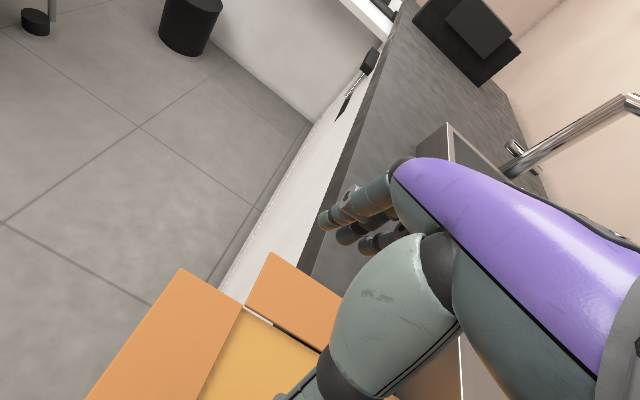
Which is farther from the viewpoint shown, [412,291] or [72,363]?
[72,363]

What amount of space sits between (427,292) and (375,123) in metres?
0.661

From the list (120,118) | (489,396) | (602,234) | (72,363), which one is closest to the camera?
(602,234)

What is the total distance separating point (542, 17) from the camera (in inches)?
89.25

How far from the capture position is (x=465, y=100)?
128.9 cm

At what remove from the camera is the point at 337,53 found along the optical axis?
1.830 metres

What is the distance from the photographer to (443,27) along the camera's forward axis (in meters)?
1.440

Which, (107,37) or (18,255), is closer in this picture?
(18,255)

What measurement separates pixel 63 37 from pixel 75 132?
524 millimetres

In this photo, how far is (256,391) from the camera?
0.280 meters

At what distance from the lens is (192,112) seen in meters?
1.594

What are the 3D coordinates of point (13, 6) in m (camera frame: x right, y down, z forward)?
(-1.277, -0.806, 1.322)

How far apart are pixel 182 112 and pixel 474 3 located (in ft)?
4.598

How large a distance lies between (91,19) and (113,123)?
0.638 m

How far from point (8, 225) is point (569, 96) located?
2315 mm

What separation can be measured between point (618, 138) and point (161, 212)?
1.769m

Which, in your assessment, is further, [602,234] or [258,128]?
[258,128]

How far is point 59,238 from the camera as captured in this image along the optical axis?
1.003 m

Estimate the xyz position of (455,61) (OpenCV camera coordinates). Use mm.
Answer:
(647, -662, 1516)

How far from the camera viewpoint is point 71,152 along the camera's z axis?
115.8cm

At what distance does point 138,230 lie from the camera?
1.154 metres

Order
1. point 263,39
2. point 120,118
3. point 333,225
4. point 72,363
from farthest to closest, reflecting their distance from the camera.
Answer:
point 263,39 > point 120,118 > point 72,363 > point 333,225

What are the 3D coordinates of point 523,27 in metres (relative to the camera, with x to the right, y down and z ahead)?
(1.496, -1.268, 2.333)
